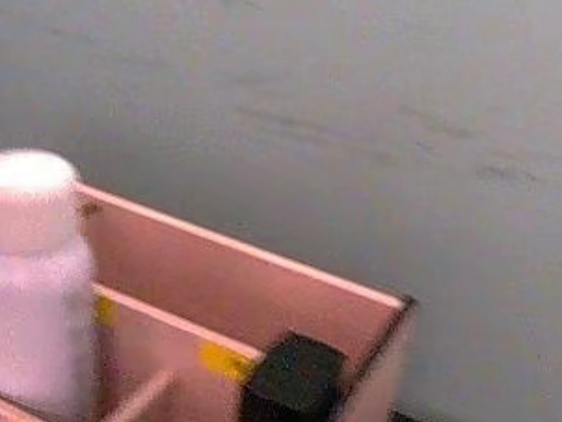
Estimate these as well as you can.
Relative to the camera, the spot at x=326, y=331 sits at a depth of 331 mm.
The spot at x=315, y=4 lies at a distance from the spot at x=326, y=331 of about 169 mm.
Of the spot at x=535, y=54 and the spot at x=53, y=307, the camera is farther from the spot at x=535, y=54.
Along the camera's viewing axis, the spot at x=187, y=92 is 436 mm out.
From the viewpoint of this photo, the spot at x=501, y=387 is 422 mm away.
The distance from the camera to the spot at x=315, y=4 is 381 mm.
The spot at x=555, y=211 lies at roughly 367 mm from the camera.
